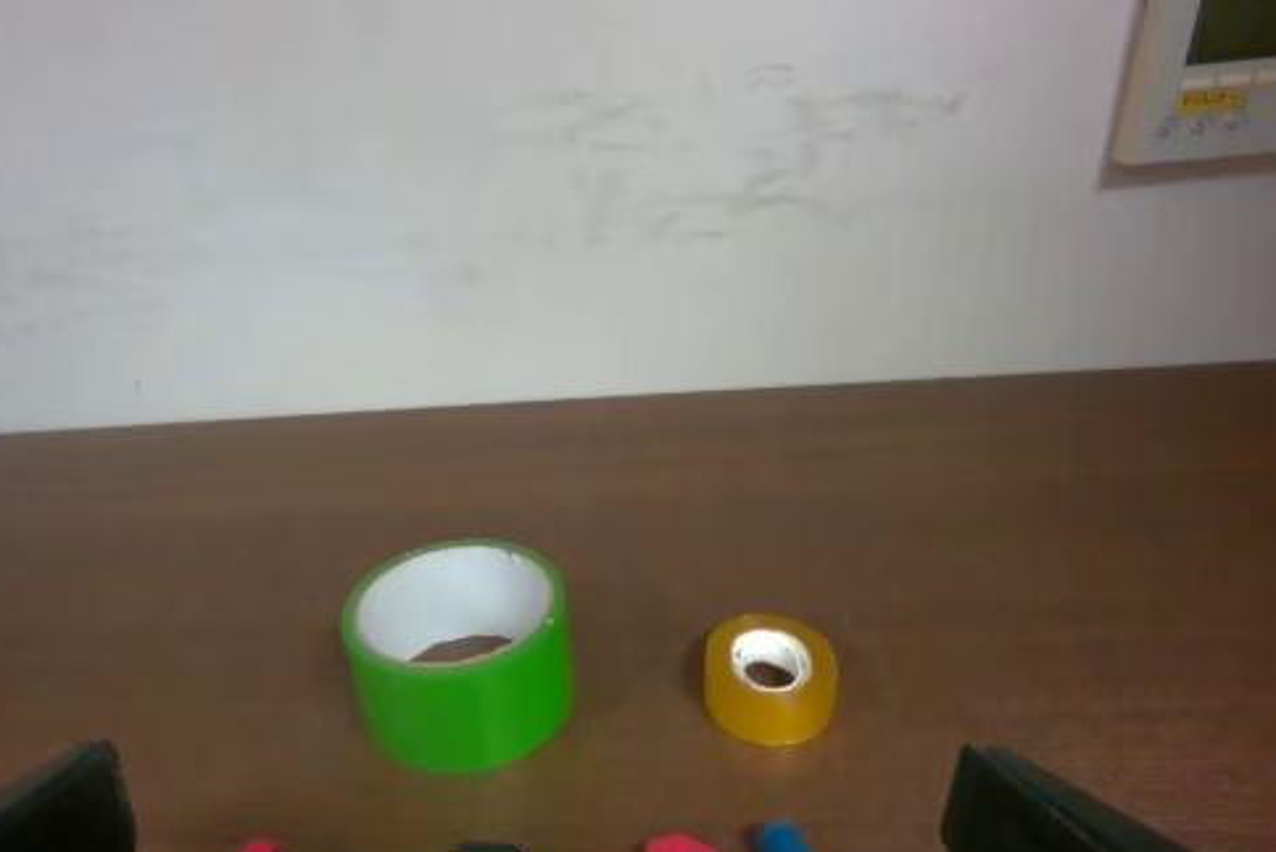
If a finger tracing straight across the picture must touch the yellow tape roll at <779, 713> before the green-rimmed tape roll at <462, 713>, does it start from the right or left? right
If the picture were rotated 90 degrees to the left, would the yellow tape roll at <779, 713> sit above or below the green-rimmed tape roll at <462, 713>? above
